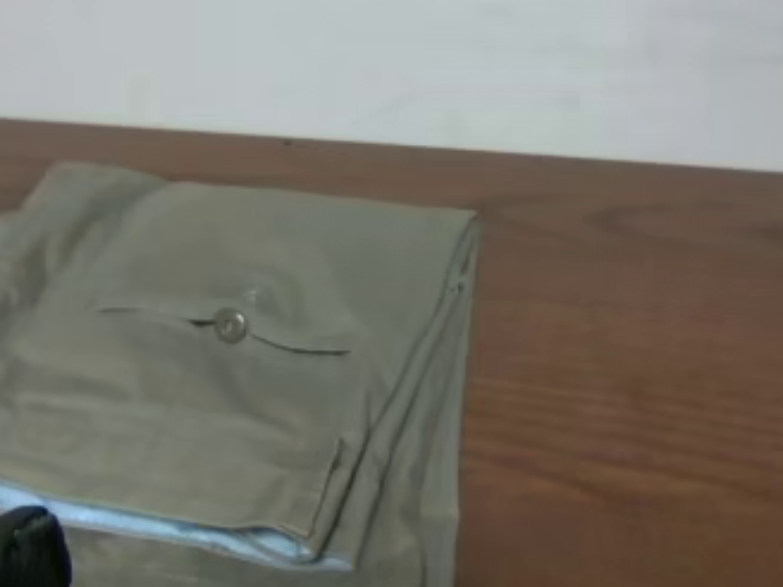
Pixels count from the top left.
<question>How far off are the gripper fingertips from the button in cm?</question>
<answer>Roughly 29.2 centimetres</answer>
<question>How far off are the gripper fingertips from the grey cloth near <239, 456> in cm?</question>
<answer>Roughly 21.9 centimetres</answer>
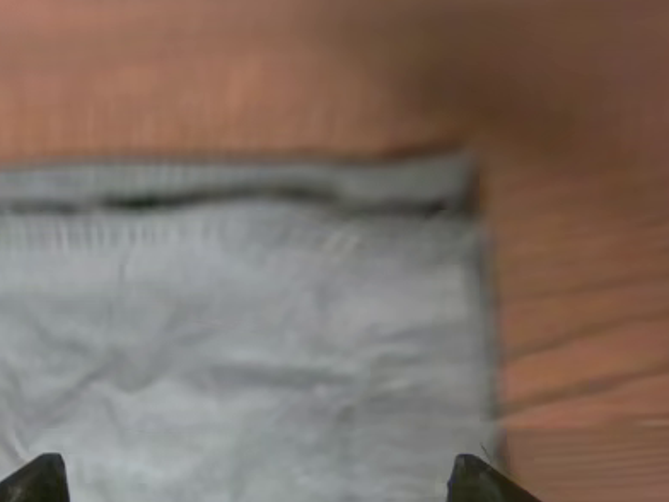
<question>How far off are the gripper fingertips from the grey cloth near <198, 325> in cm?</question>
<answer>Roughly 18.9 centimetres</answer>
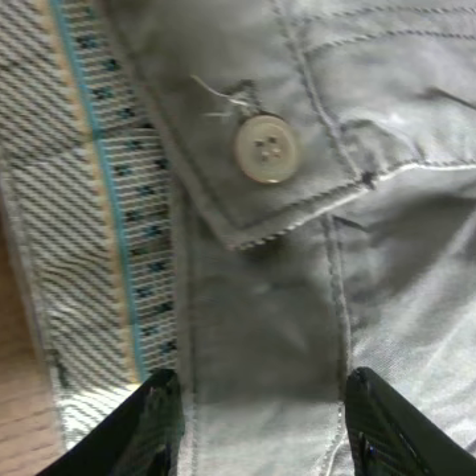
<question>How far off are the gripper fingertips from the grey cloth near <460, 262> in cm?</question>
<answer>Roughly 6.7 centimetres</answer>
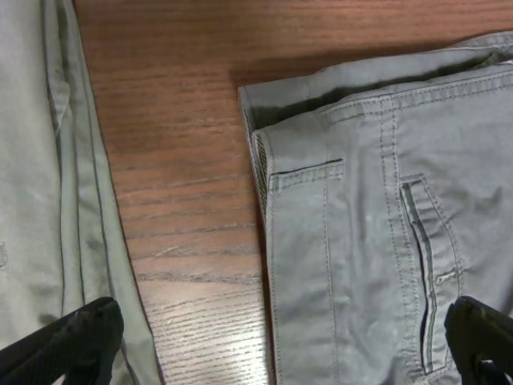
<question>How far off are the gripper fingertips from the stitched pocket near <434, 235> in cm?</question>
<answer>Roughly 16.1 centimetres</answer>
